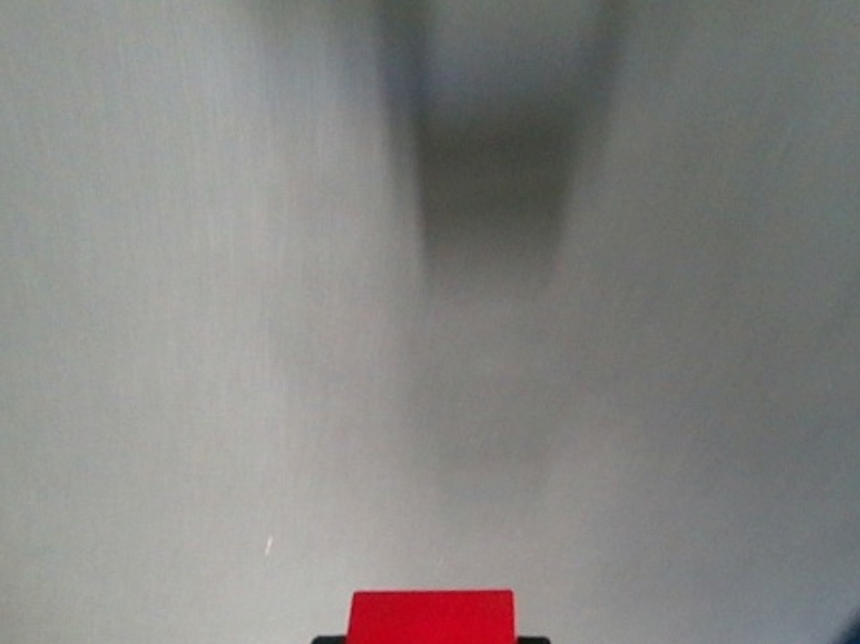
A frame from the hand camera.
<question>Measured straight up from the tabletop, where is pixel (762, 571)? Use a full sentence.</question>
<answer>Relative to the tabletop, the height of pixel (762, 571) is 0.0 inches.</answer>
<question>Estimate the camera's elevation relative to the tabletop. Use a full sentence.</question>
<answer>The camera is 7.0 inches above the tabletop.</answer>
